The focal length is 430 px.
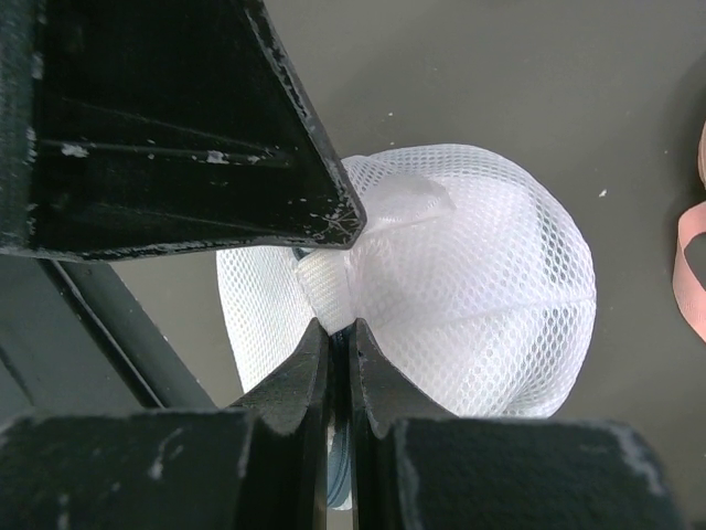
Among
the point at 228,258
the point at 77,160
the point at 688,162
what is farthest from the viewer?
the point at 688,162

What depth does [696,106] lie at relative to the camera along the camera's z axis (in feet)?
0.96

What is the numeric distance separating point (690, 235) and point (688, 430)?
12.8cm

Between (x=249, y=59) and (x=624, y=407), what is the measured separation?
1.031ft

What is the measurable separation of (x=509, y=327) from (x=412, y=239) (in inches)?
1.97

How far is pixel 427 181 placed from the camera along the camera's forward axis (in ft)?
0.59

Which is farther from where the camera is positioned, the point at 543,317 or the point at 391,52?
the point at 391,52

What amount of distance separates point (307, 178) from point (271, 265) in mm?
79

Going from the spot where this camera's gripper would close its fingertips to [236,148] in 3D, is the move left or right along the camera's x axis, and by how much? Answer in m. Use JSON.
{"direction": "left", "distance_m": 0.022}

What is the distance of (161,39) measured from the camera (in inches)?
2.94

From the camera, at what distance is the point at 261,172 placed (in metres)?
0.10

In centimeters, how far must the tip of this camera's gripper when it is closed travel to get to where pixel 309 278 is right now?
3.0

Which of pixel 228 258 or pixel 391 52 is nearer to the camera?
pixel 228 258

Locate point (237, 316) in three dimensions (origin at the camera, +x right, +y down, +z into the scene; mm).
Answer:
(-50, 21, 189)

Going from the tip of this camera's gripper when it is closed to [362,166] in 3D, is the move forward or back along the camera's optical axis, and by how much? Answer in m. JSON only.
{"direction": "forward", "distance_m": 0.037}

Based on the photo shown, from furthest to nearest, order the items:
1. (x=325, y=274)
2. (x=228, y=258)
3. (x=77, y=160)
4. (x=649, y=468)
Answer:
(x=228, y=258) → (x=325, y=274) → (x=77, y=160) → (x=649, y=468)

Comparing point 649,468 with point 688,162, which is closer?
point 649,468

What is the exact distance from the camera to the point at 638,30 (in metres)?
0.30

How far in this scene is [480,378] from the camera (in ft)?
0.54

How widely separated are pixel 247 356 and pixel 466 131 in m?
0.22

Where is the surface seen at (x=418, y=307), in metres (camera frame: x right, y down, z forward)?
(0.024, 0.014, 0.159)

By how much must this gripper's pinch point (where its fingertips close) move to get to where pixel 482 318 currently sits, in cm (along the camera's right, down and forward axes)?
(5.3, -0.1, 1.4)

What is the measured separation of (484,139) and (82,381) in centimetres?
33.2

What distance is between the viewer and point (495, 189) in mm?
184

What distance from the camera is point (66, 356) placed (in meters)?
0.31

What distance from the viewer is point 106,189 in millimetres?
84

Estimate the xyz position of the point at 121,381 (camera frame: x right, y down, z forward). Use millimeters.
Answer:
(-164, 80, 304)
